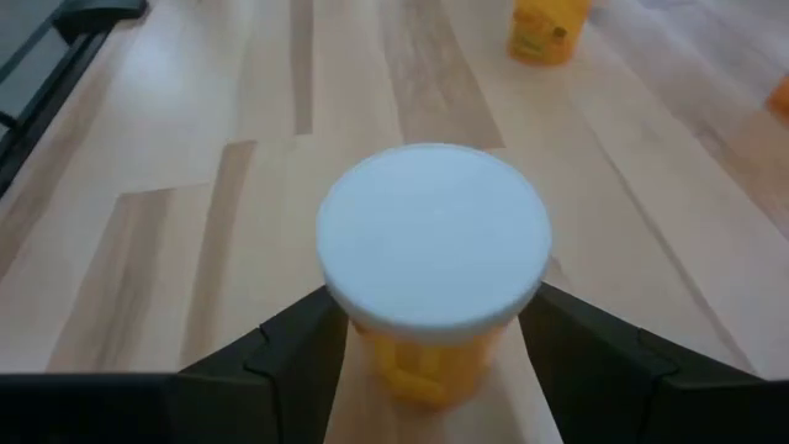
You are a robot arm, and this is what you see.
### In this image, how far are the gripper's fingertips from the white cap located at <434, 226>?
Something like 40mm.

